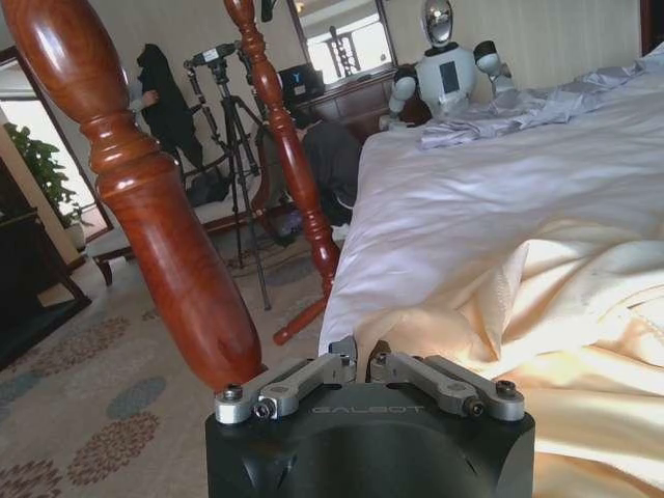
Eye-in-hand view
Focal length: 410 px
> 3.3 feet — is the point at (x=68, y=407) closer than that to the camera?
no
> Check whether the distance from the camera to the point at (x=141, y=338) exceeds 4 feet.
yes
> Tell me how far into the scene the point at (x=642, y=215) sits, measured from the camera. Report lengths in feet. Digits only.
1.4
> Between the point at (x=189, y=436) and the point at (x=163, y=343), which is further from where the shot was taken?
point at (x=163, y=343)
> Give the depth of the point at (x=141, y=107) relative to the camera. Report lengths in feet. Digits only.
11.2
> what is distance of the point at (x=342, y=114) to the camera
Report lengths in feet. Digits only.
10.0
